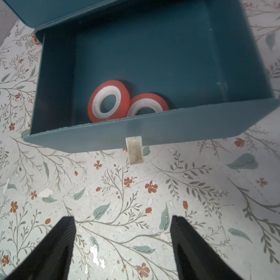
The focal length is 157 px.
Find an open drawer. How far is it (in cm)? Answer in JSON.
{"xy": [142, 131], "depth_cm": 12.8}
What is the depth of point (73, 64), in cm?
20.4
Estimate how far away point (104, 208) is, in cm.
24.0
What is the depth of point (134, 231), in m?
0.218
